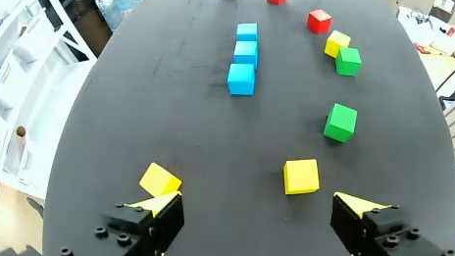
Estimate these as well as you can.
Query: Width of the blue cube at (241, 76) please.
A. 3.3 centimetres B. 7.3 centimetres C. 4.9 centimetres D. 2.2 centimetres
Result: A.
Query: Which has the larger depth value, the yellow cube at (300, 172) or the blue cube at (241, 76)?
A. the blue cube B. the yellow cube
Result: A.
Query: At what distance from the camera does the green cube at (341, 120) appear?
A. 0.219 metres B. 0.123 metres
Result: A.
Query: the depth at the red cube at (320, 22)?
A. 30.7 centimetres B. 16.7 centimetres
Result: A.
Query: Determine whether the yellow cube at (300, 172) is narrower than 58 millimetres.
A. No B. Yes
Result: B.
